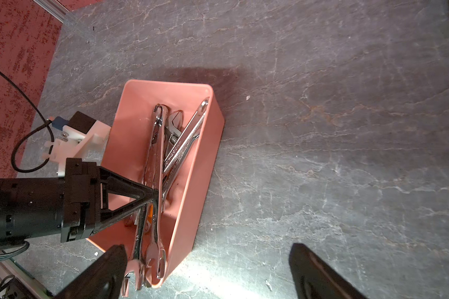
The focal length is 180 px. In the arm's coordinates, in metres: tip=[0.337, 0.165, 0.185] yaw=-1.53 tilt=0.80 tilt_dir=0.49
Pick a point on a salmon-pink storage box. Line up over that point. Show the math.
Salmon-pink storage box: pixel (182, 96)
Where the gripper would land: (256, 223)
Offset right in the image ~ -0.092 m
Offset up in the image ~ 0.173 m
Image right, in the arm's axes = (cos(yaw), sin(yaw)) = (cos(-1.53), sin(-1.53)) = (0.041, -0.999)
Image up, in the arm's axes = (-sin(yaw), cos(yaw)) = (0.999, 0.041)
Move = offset right * image right + offset up * image up = -0.092 * (0.041, -0.999) + 0.173 * (0.999, 0.041) = (0.169, 0.099) m
Target = tip + move = (0.337, 0.165) + (0.169, 0.099) = (0.506, 0.264) m
Length of the move = sqrt(0.169**2 + 0.099**2) = 0.196 m
Lined up before moving (within 0.02 m)? 0.196 >= 0.02, so no
